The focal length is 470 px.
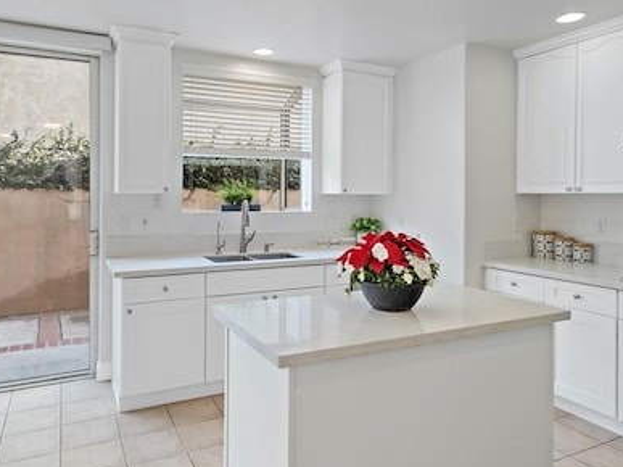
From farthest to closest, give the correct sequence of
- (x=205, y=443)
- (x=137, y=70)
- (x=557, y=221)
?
(x=557, y=221) > (x=137, y=70) > (x=205, y=443)

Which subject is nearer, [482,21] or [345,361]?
[345,361]

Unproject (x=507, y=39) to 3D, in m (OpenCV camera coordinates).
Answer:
(1.43, -1.42, 3.47)

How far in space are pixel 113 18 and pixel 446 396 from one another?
2.98m

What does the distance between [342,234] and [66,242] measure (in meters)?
2.37

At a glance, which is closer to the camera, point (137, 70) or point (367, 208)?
point (137, 70)

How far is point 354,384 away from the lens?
158cm

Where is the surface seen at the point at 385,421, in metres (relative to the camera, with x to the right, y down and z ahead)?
(0.25, 0.63, 1.64)

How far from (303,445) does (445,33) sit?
9.68ft

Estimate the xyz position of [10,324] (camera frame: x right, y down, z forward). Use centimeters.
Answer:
(-222, 66, 343)

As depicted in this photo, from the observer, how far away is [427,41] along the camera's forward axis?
354cm

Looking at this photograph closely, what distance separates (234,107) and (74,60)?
4.17 ft

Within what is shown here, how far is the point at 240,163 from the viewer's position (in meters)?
4.14

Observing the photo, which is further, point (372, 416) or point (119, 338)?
point (119, 338)

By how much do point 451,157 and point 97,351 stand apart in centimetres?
313

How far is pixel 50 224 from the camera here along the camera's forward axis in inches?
137

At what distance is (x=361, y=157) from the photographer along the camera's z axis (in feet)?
13.8

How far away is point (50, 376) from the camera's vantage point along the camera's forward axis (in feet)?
11.7

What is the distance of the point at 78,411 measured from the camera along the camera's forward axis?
10.2ft

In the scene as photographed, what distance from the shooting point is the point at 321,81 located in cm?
432

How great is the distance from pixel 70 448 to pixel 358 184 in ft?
9.41

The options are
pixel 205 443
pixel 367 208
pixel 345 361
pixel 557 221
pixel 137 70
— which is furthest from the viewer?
pixel 367 208

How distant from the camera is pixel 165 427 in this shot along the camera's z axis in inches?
116
